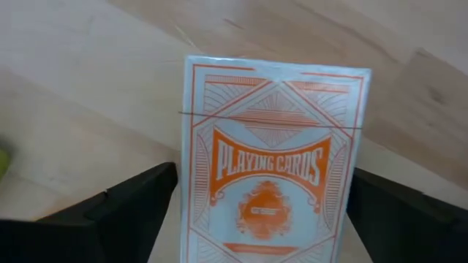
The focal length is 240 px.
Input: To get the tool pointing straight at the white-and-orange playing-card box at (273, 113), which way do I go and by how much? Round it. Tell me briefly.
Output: You'd go 0 cm to the right and 3 cm up.
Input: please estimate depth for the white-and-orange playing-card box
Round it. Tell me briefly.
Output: The camera is 8 cm from the white-and-orange playing-card box.
